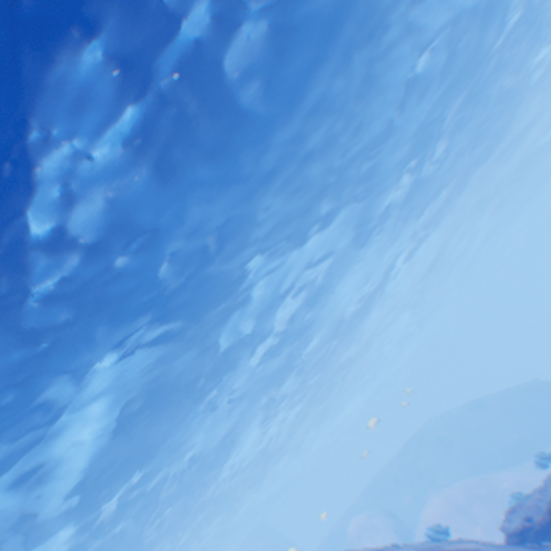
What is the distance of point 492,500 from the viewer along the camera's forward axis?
28143 mm

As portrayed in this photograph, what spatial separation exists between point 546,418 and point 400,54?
2665 centimetres

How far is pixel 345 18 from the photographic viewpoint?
52.1 feet

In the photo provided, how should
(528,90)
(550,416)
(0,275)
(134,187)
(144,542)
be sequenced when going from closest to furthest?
(0,275), (134,187), (144,542), (528,90), (550,416)

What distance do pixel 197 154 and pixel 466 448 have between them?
3082 cm

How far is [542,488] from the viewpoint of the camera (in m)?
12.2

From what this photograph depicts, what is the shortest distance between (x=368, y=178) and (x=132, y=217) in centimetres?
1264

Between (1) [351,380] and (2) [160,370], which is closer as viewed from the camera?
(2) [160,370]

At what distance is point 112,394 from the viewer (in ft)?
57.2

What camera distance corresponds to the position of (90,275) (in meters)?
13.1

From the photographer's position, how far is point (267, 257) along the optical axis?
20.8m

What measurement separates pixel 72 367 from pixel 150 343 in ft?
10.2

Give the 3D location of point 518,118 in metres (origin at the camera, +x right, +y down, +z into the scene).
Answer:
(12.09, -7.77, 37.93)

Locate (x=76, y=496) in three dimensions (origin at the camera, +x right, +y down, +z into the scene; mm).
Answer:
(-6667, 7424, 19771)

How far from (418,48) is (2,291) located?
14579mm

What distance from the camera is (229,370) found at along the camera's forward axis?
979 inches

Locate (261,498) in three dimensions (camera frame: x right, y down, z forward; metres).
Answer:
(-1.35, 19.59, 54.22)

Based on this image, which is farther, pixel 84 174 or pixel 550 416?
pixel 550 416

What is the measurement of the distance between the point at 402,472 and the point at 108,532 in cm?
2235

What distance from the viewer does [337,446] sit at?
7525 cm

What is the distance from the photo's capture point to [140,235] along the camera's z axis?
1388cm

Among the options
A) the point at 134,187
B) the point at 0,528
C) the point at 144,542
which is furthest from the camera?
the point at 144,542

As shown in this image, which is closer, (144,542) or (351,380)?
(144,542)
